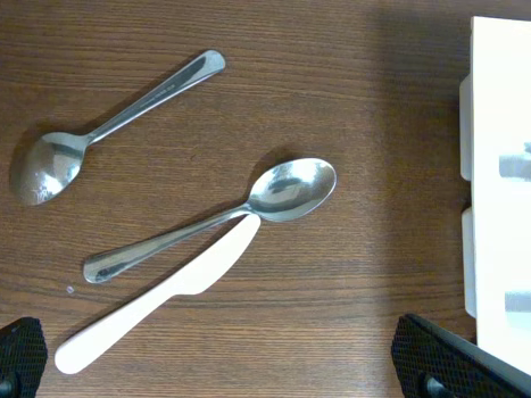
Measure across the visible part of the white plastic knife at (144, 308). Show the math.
Physical size ~ 17.2 cm
Edge pixels: (58, 369), (255, 232)
Size in the image = sqrt((255 - 58)**2 + (369 - 232)**2) = 240 px
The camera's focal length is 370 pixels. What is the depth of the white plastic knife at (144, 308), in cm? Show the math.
Depth = focal length * physical size / size in the image = 370 * 17.2 / 240 = 26.5 cm
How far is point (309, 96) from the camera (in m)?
0.292
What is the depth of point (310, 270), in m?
0.277
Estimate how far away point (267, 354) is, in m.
0.269
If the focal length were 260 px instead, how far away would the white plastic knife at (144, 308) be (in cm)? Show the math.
Depth = focal length * physical size / size in the image = 260 * 17.2 / 240 = 18.6 cm
